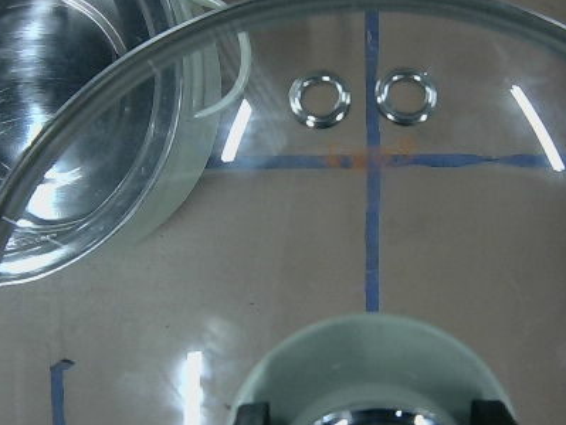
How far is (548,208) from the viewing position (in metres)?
0.482

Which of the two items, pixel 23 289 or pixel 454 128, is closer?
pixel 454 128

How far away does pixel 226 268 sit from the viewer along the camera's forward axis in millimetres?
505

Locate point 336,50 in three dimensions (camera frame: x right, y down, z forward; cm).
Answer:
(3.9, -11.7, 47.0)

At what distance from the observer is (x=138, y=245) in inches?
19.98

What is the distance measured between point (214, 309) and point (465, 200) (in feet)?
0.684

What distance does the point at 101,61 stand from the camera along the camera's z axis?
0.456 metres

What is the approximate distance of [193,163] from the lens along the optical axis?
0.428 metres

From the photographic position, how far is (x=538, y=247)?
48.6 cm

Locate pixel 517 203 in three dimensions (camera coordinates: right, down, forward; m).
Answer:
(0.176, -0.007, 0.483)

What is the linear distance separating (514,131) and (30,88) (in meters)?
0.348

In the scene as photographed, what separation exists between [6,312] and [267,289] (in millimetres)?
202

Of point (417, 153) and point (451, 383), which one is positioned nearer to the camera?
point (451, 383)

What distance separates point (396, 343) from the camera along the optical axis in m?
0.144

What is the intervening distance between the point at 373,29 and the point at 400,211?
0.136 meters

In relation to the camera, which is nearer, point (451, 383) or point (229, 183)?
point (451, 383)

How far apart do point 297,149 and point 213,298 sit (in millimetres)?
131

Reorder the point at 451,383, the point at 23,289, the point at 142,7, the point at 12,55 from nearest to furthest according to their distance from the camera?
the point at 451,383, the point at 142,7, the point at 12,55, the point at 23,289

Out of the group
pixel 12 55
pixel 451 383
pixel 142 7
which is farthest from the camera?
pixel 12 55

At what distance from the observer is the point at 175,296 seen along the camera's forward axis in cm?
51.0

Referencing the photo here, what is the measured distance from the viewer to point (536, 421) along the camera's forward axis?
50.1 centimetres

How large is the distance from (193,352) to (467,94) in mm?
285

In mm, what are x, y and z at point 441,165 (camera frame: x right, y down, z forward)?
(119, -36, 484)
